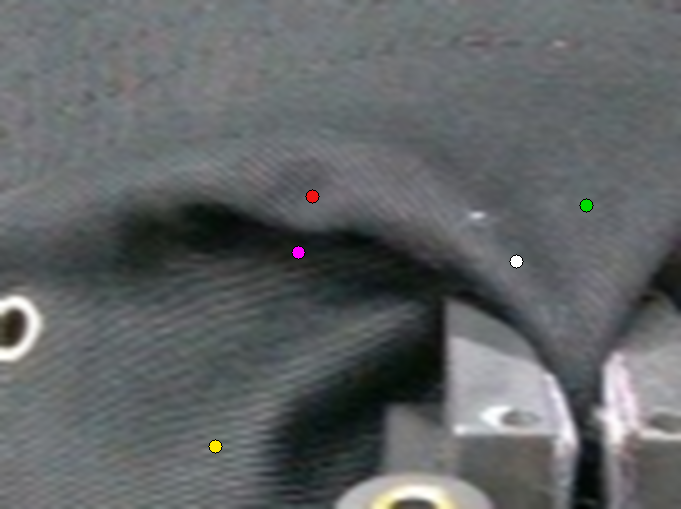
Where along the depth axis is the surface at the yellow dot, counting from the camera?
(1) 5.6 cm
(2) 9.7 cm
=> (2)
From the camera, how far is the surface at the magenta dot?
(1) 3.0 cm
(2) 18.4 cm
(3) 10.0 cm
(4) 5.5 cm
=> (3)
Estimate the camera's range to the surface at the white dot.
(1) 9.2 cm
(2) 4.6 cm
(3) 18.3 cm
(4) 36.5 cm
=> (1)
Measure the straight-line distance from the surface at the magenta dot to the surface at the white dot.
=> 2.2 cm
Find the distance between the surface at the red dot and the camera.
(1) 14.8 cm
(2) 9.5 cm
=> (2)
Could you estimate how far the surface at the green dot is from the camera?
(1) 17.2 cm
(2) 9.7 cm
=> (2)
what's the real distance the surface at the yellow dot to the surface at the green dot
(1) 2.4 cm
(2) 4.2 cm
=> (2)
